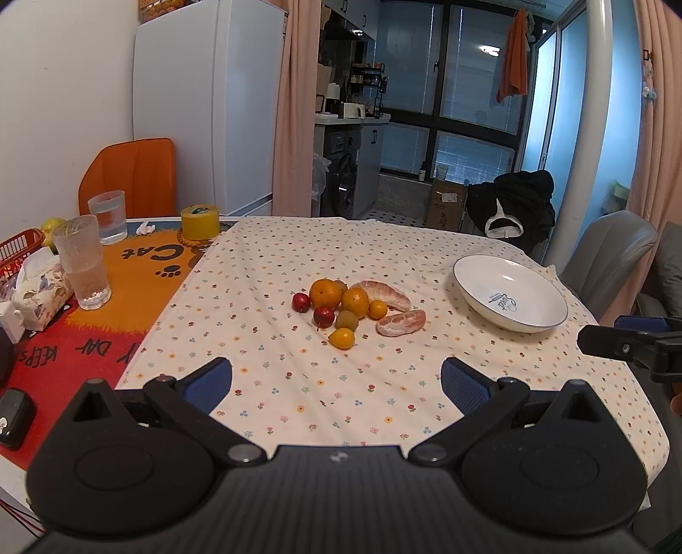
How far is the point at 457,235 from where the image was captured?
2.347 ft

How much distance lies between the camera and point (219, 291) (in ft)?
1.413

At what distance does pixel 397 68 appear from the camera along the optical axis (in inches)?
96.80

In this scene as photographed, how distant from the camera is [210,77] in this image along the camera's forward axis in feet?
2.749

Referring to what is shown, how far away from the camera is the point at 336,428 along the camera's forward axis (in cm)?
27.0

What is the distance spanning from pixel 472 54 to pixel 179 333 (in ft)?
10.109

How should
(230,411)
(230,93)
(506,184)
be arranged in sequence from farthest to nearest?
(506,184), (230,93), (230,411)

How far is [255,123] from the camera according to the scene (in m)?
1.072

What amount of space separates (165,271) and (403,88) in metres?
2.891

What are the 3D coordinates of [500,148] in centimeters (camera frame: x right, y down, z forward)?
(147.9, -124.5, 243.3)

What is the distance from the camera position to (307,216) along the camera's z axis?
1529mm

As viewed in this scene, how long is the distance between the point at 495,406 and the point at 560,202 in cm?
168.7

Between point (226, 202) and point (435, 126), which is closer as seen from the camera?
point (226, 202)

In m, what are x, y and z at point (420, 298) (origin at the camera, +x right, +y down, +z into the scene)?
(0.124, 0.019, 0.468)

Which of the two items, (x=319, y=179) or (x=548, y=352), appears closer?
(x=548, y=352)

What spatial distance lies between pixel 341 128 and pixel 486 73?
5.328ft

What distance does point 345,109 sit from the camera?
192.0 cm

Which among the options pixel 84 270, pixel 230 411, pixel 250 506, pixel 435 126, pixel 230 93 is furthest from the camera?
pixel 435 126

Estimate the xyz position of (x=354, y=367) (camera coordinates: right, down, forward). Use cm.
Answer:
(1.7, 8.9, 33.4)

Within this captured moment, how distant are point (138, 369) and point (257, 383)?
137 millimetres

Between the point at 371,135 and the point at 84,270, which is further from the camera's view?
the point at 371,135

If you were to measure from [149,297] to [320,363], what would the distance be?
0.909 feet

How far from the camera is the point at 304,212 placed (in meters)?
1.518
